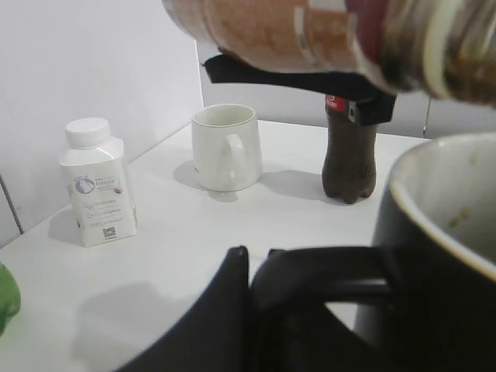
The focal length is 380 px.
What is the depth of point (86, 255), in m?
0.394
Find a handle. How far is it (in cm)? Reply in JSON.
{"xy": [300, 337], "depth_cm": 7.1}
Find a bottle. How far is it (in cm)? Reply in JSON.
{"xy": [94, 164], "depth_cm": 37.0}
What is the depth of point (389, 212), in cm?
8.6
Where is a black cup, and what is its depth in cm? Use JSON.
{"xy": [422, 286], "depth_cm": 7.4}
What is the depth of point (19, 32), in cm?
40.1
